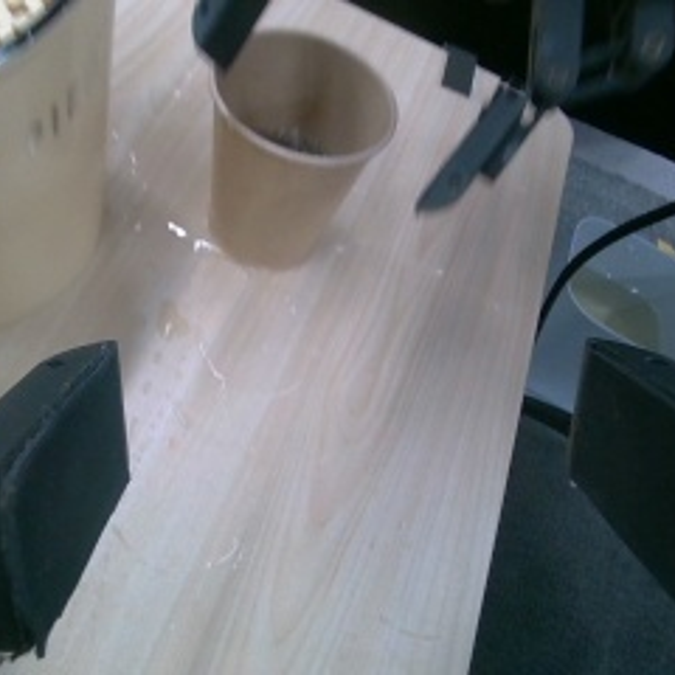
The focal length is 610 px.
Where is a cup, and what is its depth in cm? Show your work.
Location: (305, 99)
Edge pixels: (212, 235), (342, 49)
Apparent span = sqrt((342 - 212)^2 + (235 - 49)^2) = 227 px
True span: about 9.7 cm
Depth = focal length * true span / apparent span = 610 * 9.7 / 227 = 26.1 cm
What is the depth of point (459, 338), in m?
0.297
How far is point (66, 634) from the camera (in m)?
0.198
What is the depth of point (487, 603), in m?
0.294
